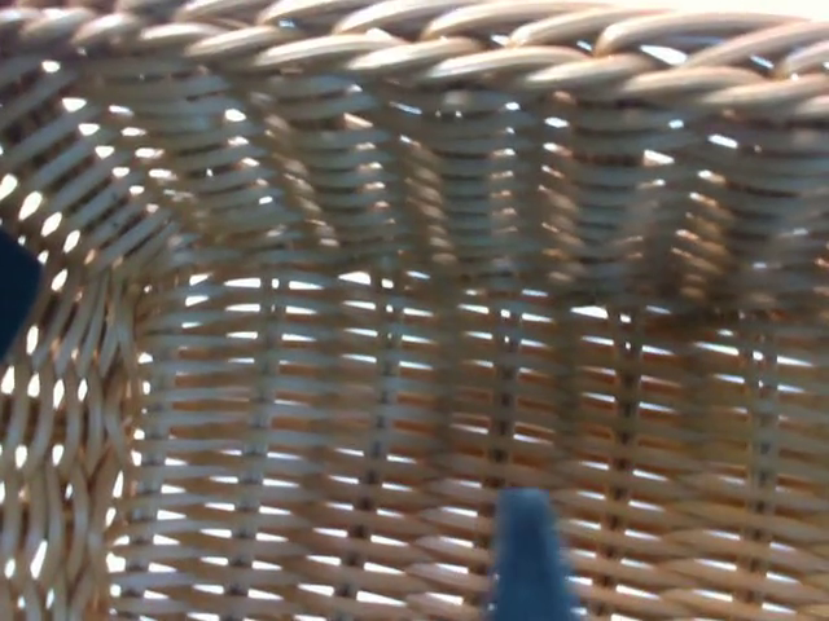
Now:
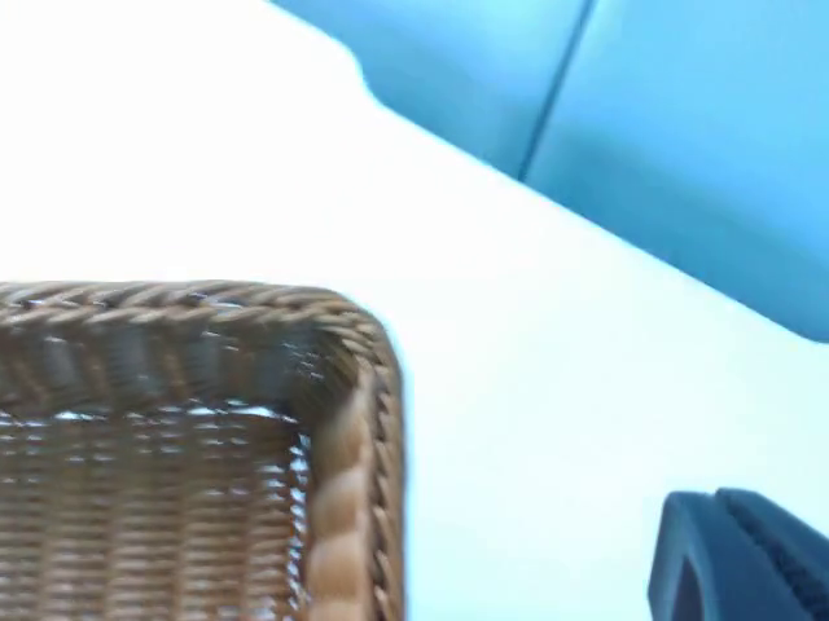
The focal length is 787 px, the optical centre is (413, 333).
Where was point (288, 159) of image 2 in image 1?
out of view
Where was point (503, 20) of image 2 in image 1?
out of view
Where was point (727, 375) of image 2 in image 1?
out of view
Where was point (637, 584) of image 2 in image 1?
out of view
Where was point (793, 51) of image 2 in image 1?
out of view
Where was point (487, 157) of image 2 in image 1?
out of view
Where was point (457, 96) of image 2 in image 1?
out of view
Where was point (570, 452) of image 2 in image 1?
out of view
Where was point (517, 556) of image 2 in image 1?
out of view
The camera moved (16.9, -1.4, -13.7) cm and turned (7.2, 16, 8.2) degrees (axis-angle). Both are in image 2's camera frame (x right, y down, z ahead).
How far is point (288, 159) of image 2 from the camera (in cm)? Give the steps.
In image 1: out of view, so can't triangulate
Depth ≈ 54.1 cm
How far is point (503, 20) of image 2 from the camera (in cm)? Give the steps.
In image 1: out of view, so can't triangulate
Depth ≈ 53.9 cm
